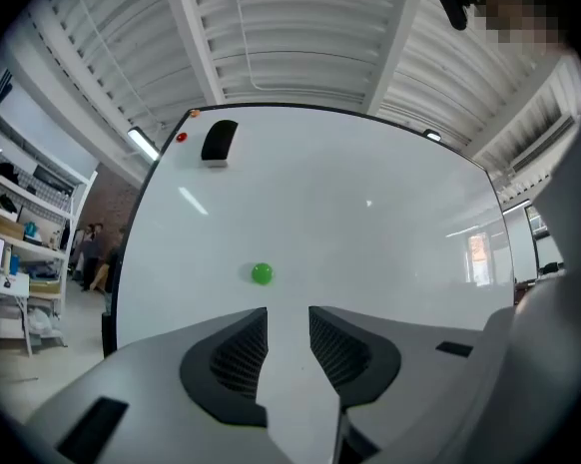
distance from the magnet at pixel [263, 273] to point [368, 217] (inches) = 8
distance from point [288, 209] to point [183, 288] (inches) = 8
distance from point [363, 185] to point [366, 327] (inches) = 10
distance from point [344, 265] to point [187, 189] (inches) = 12
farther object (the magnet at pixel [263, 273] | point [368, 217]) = point [368, 217]
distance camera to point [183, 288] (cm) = 20
